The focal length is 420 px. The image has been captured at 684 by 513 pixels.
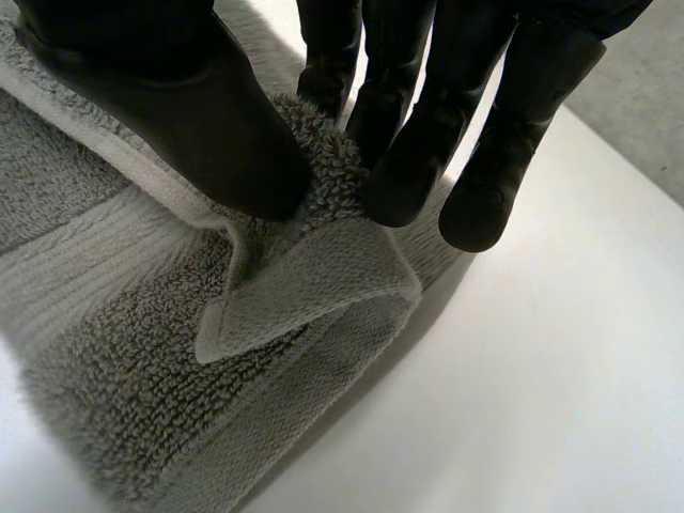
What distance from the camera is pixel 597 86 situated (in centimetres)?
50.7

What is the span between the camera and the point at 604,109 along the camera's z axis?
511mm

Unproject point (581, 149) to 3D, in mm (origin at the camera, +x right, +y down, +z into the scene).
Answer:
(273, -117, 468)

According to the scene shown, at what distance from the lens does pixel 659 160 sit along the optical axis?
0.494m

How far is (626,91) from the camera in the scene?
49.0 cm

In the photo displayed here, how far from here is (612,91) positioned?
49.9 cm

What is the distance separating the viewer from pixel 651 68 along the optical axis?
469 millimetres

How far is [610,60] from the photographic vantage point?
0.489 m

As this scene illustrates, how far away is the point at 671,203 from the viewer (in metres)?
0.480

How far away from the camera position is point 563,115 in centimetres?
50.8
